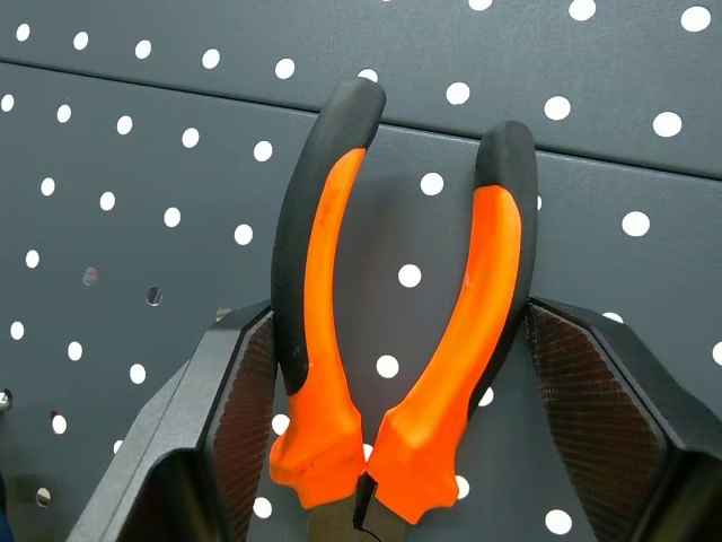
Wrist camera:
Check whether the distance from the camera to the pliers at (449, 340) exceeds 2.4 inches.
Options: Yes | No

Yes

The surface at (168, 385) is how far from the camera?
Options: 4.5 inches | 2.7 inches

2.7 inches

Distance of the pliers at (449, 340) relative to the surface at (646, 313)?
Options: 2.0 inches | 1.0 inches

2.0 inches

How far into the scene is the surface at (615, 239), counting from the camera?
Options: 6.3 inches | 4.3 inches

4.3 inches

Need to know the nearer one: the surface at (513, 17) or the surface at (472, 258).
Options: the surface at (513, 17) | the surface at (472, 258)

the surface at (472, 258)

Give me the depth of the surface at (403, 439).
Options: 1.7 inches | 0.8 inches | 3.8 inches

3.8 inches

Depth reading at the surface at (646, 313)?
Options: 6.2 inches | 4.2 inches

4.2 inches

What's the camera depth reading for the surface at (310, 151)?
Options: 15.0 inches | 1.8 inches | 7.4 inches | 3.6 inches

3.6 inches

